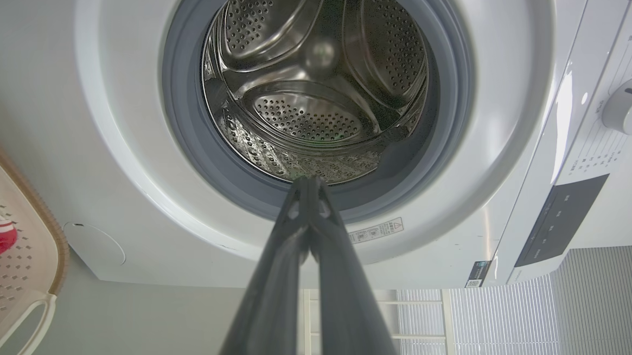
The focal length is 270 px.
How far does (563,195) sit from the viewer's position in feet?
1.093

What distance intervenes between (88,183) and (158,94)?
18.8cm

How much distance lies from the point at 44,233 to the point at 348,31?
633 millimetres

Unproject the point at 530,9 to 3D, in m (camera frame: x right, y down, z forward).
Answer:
(0.192, -0.151, 0.227)

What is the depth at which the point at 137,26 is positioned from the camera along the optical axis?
0.874 feet

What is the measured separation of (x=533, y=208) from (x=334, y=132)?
0.497m

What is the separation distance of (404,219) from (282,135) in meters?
0.462

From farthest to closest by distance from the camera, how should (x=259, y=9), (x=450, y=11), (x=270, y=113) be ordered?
(x=270, y=113) > (x=259, y=9) > (x=450, y=11)

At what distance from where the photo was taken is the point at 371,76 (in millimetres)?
629

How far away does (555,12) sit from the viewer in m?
0.219

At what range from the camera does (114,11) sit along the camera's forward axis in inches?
10.18

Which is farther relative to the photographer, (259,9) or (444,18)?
(259,9)

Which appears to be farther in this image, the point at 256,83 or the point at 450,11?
the point at 256,83

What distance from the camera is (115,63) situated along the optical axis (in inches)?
11.39

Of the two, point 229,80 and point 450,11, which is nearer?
point 450,11

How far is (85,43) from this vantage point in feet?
0.880

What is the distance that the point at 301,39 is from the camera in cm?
60.3

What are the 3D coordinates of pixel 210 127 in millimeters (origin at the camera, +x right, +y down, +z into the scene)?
(-159, -76, 397)

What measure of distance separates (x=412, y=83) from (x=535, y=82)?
0.367 meters

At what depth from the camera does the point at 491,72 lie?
26.7 cm

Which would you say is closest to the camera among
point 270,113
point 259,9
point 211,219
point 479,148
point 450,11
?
point 450,11

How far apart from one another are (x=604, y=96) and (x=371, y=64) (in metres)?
0.431

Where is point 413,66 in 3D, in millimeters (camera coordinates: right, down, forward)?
(214, -246, 583)
